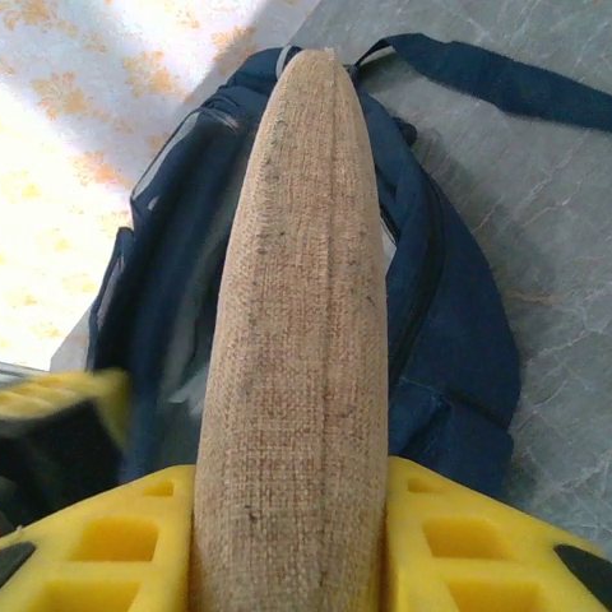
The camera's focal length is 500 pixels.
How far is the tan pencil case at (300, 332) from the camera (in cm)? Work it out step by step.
True span ≈ 2.8 cm
Opposite edges: (216, 328), (386, 337)
Apparent span = √((386 − 216)² + (337 − 328)²) = 170 px
Distance = focal length × true span ÷ apparent span = 500 × 2.8 ÷ 170 = 8.2 cm
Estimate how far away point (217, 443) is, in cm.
7.3
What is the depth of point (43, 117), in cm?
53.1
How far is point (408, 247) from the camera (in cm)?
23.4
